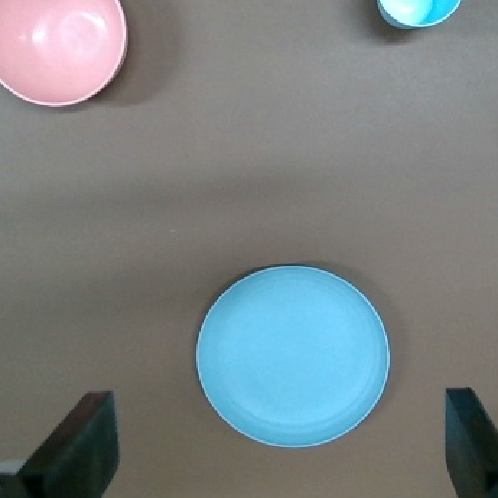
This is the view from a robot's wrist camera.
Query: Which is more compact in actual size, the pale pink plate at column 51, row 25 or the light blue plate at column 292, row 342?
A. the pale pink plate
B. the light blue plate
Result: A.
Query: Which direction in the image, down or up, should the pale pink plate at column 51, row 25 be moved toward the light blue plate at column 292, row 342?
A. up
B. down
Result: B.
Query: To get to the pale pink plate at column 51, row 25 in this view, which way must the light blue plate at column 292, row 342 slide, left or right?
A. left
B. right
Result: A.
